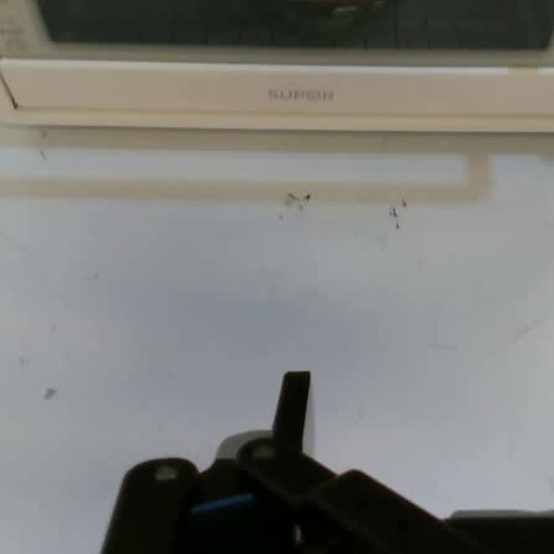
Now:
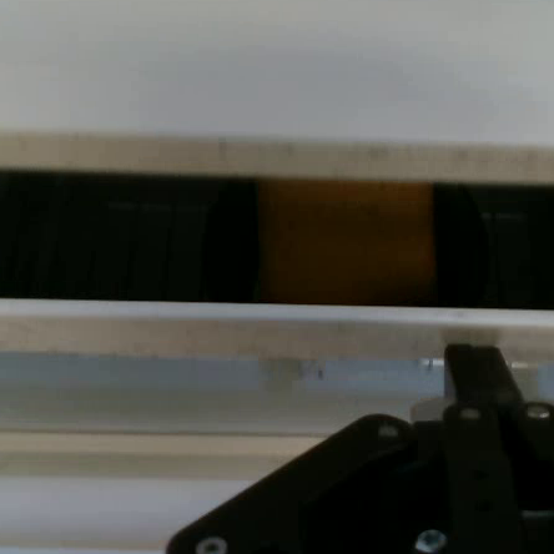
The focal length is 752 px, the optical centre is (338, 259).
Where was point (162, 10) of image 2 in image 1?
out of view
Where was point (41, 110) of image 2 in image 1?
out of view
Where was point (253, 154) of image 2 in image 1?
out of view
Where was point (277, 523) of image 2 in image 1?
on the gripper
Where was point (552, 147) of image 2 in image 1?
out of view
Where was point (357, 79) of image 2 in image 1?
out of view
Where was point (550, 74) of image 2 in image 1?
out of view
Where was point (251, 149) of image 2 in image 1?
out of view
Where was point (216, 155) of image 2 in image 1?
out of view
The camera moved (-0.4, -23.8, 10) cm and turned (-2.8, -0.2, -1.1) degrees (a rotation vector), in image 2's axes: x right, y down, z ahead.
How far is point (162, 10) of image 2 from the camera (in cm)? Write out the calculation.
Same point in image 1: out of view, so can't triangulate
Estimated depth ≈ 21.4 cm
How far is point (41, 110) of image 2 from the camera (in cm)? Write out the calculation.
Same point in image 1: out of view, so can't triangulate
Estimated depth ≈ 19.5 cm
